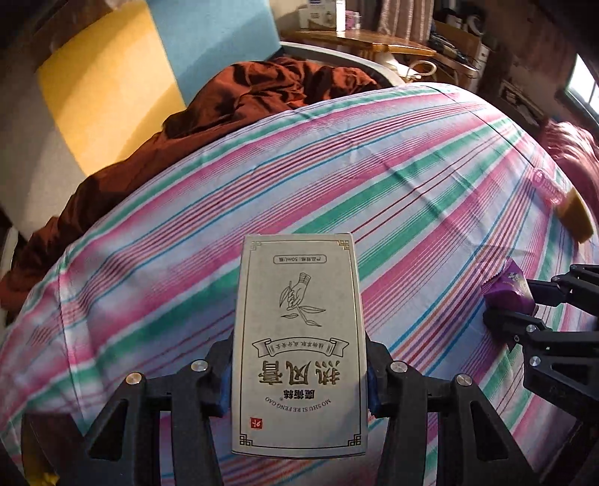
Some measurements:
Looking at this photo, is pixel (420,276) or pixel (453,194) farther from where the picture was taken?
pixel (453,194)
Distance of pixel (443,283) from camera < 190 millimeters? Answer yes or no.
yes
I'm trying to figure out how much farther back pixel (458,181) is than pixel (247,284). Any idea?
96 millimeters
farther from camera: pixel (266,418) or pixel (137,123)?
pixel (137,123)
